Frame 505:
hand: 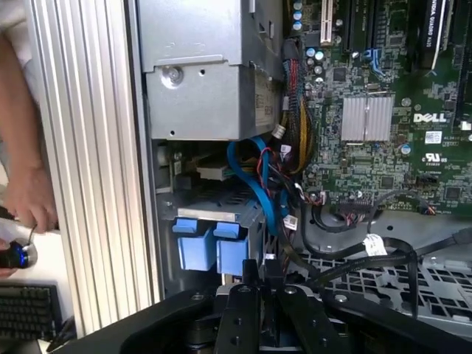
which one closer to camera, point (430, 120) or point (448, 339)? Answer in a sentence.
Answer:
Point (448, 339) is nearer the lens.
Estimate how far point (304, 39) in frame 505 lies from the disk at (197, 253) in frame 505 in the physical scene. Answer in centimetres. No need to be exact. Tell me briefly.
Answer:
Straight line: 22 cm.
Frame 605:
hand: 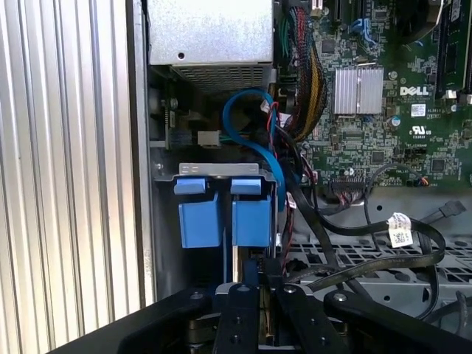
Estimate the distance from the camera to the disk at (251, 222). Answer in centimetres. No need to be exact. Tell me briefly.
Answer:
Roughly 16 cm from the viewpoint.
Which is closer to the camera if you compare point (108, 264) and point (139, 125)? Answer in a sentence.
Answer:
It looks like point (139, 125) is nearer.
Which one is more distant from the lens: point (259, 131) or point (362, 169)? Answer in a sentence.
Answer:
I'd go with point (362, 169).
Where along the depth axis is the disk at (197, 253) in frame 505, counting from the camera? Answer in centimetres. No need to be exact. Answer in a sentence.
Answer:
Its depth is about 21 cm.
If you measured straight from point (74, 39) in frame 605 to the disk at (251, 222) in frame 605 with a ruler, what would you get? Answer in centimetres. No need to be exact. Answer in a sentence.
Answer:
That's roughly 30 cm.
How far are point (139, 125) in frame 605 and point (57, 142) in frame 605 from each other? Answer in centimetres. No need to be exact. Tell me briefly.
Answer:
24 cm or so.
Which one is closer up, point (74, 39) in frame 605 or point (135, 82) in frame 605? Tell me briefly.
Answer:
Closer: point (135, 82) in frame 605
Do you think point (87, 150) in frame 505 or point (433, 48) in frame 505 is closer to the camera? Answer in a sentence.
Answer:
That's point (433, 48) in frame 505.
